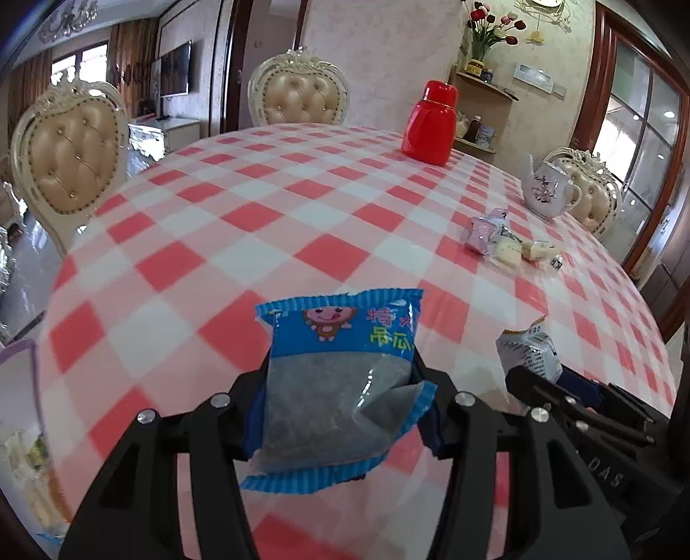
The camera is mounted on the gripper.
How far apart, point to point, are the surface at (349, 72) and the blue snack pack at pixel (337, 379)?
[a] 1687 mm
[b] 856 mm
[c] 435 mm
a

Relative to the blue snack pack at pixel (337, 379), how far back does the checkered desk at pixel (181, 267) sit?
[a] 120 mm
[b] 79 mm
a

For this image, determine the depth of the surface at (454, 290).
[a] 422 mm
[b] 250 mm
b

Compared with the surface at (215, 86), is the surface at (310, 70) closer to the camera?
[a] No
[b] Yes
b

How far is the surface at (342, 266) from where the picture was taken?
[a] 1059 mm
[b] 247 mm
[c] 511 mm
b

